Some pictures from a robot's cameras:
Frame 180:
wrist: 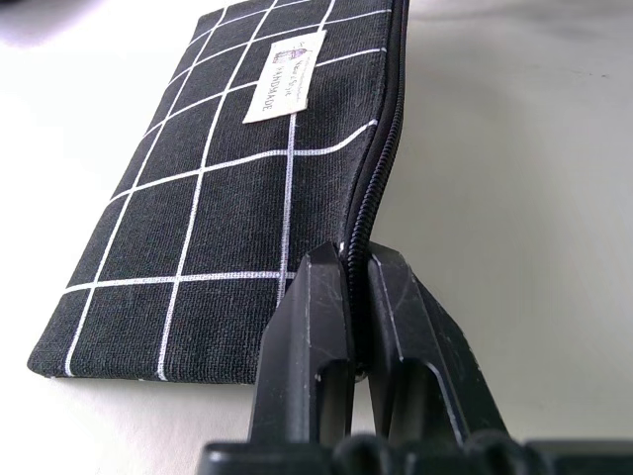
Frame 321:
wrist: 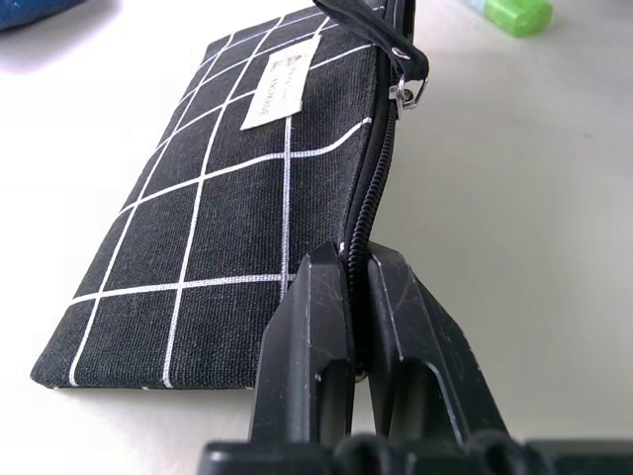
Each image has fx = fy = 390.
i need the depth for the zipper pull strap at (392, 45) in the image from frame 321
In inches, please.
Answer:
4.6
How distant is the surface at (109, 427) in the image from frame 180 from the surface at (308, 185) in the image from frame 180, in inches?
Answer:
3.9
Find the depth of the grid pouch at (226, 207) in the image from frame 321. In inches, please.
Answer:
5.3
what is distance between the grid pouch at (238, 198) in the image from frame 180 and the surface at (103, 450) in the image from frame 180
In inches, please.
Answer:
3.5
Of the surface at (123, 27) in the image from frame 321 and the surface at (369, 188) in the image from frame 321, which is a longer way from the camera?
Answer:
surface at (123, 27) in the image from frame 321
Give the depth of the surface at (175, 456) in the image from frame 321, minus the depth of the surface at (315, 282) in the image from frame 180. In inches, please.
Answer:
1.8
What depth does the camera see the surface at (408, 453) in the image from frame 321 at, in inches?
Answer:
1.9
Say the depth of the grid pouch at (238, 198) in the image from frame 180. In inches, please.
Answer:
5.1
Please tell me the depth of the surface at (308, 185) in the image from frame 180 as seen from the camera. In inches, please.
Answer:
4.8
